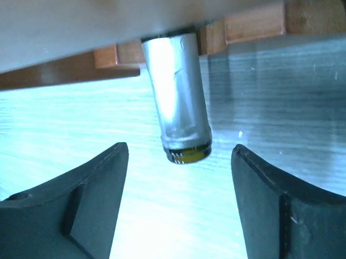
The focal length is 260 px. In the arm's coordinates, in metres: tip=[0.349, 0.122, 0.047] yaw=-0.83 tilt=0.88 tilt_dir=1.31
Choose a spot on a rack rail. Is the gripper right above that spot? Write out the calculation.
Rack rail: pixel (250, 24)
Going straight down, the gripper lands at: (177, 149)
Gap right in the picture ≈ 0.043 m
Gap up in the picture ≈ 0.064 m
Picture right, in the arm's axes = (cos(yaw), sin(yaw)) = (cos(-0.83), sin(-0.83)) = (0.675, -0.738)
Picture up, in the arm's axes = (-sin(yaw), cos(yaw)) = (0.738, 0.675)
Move = gap right × picture right + gap up × picture up = 0.043 × (0.675, -0.738) + 0.064 × (0.738, 0.675) = (0.076, 0.011) m
New position = tip + move = (0.349, 0.122) + (0.076, 0.011) = (0.425, 0.133) m
Length of the move = √(0.076² + 0.011²) = 0.077 m
Lined up (within 0.02 m)? 0.077 ≥ 0.02, so no
